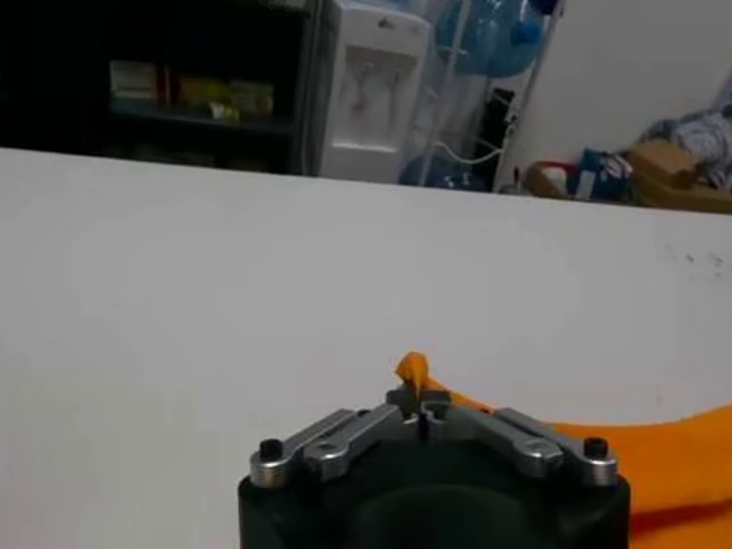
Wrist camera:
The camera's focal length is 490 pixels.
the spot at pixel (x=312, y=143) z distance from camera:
174 centimetres
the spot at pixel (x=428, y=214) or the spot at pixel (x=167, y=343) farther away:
The spot at pixel (x=428, y=214)
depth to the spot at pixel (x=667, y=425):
34 centimetres
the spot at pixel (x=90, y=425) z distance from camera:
29 centimetres
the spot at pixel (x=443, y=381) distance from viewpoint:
37 centimetres
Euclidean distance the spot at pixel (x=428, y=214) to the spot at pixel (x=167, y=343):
35 centimetres
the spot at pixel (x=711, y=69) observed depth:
229 centimetres
